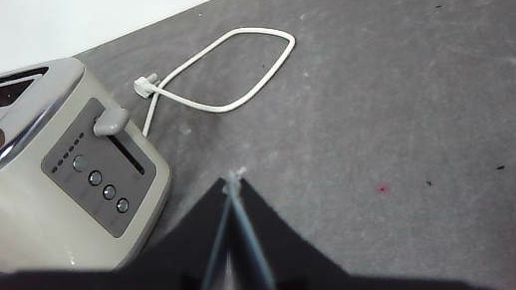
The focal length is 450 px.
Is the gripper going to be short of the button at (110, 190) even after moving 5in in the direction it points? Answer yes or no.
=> Yes.
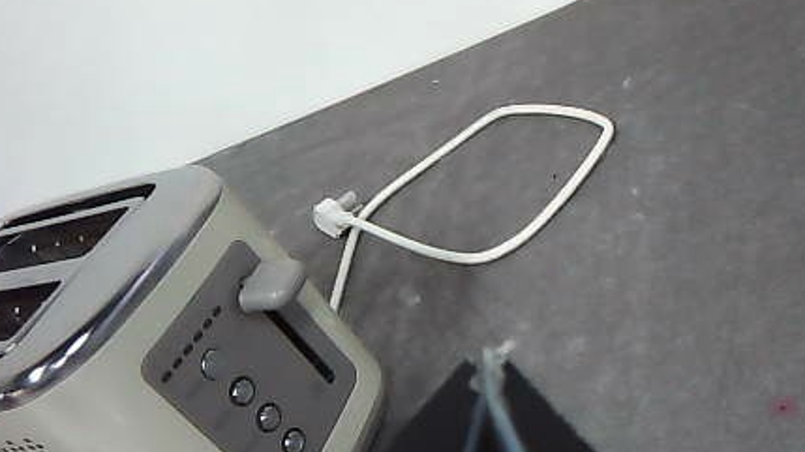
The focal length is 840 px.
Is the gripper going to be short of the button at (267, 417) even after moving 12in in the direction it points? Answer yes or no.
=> No.
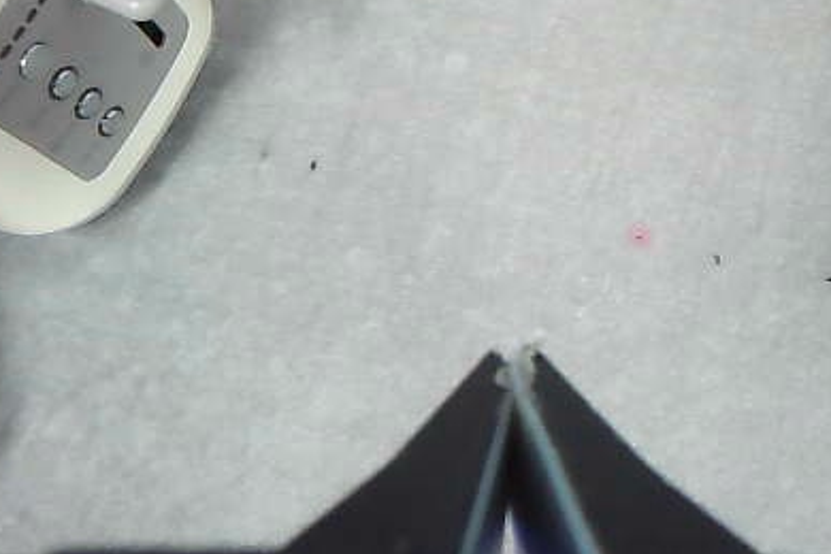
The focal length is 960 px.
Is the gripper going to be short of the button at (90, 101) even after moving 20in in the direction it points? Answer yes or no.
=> No.
